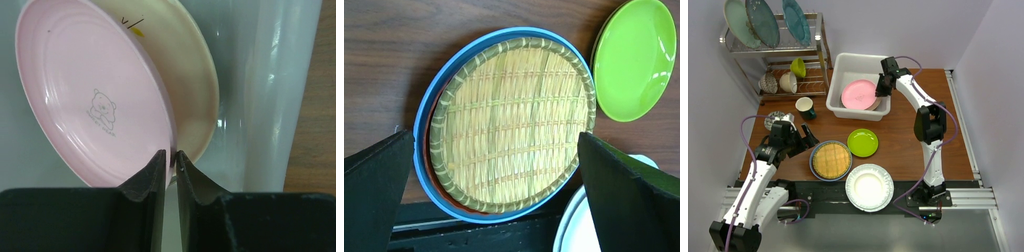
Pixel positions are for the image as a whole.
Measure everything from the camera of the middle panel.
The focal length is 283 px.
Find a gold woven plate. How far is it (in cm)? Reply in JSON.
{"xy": [514, 123], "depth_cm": 27.8}
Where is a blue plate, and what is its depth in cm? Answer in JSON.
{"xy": [420, 131], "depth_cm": 22.7}
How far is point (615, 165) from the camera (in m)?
0.097
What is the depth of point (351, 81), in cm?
21.8
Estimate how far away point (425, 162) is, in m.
0.233
